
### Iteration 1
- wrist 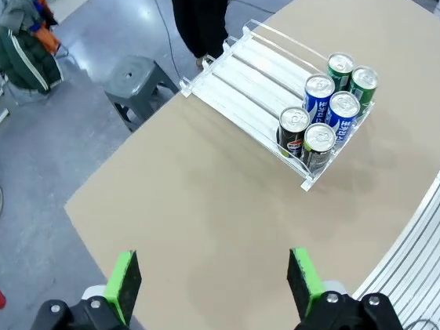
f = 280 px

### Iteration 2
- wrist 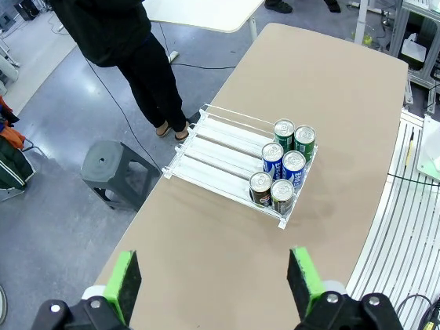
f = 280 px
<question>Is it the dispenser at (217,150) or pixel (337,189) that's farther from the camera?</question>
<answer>the dispenser at (217,150)</answer>
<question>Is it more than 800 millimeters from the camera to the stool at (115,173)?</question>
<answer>yes</answer>
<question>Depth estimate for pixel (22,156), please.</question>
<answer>~1949 millimeters</answer>
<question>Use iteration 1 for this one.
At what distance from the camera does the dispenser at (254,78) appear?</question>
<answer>~651 millimeters</answer>
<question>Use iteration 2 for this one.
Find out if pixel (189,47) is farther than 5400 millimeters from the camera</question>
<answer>no</answer>
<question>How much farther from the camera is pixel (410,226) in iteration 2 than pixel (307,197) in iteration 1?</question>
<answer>198 millimeters</answer>
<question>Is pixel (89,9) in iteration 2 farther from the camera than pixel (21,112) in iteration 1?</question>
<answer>no</answer>
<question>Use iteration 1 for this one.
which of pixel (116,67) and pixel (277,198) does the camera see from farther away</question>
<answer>pixel (116,67)</answer>
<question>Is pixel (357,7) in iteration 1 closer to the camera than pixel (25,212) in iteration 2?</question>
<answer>yes</answer>
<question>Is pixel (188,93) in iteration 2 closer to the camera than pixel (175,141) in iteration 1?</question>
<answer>no</answer>
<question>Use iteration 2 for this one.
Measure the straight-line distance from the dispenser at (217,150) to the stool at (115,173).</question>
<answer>~837 millimeters</answer>
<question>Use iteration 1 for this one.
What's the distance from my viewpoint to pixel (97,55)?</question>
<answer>~2124 millimeters</answer>
